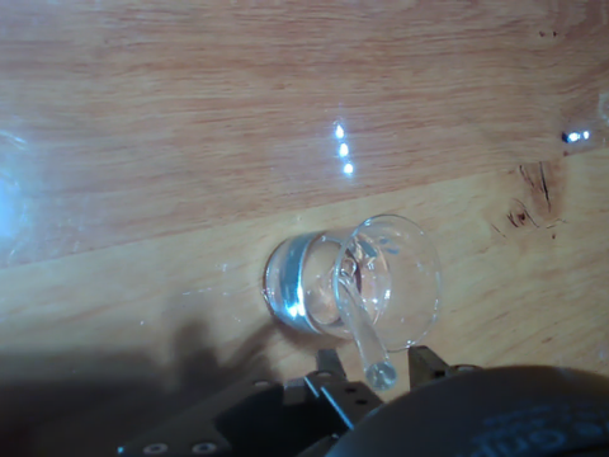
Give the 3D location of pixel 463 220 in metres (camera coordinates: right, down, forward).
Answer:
(0.123, -0.006, 0.451)

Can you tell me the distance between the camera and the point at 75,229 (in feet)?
1.019

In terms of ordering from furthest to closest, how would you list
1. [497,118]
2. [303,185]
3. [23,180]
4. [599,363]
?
[599,363] → [497,118] → [303,185] → [23,180]

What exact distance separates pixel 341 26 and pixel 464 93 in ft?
0.389

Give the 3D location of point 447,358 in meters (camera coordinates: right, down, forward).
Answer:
(0.106, 0.097, 0.433)

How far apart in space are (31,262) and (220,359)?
0.401 feet

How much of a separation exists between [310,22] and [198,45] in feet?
0.282

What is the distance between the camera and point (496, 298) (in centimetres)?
46.2

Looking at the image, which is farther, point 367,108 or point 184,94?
point 367,108

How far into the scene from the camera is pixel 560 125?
0.512 metres

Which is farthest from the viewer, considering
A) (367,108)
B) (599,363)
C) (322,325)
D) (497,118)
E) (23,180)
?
(599,363)

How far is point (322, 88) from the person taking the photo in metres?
0.397

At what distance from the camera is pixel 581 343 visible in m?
0.505

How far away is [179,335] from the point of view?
33.5 cm

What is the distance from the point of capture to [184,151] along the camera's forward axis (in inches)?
13.58

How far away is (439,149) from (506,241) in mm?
97

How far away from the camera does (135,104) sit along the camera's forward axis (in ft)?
1.089

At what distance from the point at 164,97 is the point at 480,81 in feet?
0.859

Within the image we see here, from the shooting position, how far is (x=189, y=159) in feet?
1.135

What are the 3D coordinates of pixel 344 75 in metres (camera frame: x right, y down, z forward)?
(0.028, -0.108, 0.407)

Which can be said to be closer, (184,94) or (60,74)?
(60,74)

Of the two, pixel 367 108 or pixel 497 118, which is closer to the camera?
pixel 367 108

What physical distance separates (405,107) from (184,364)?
0.244m
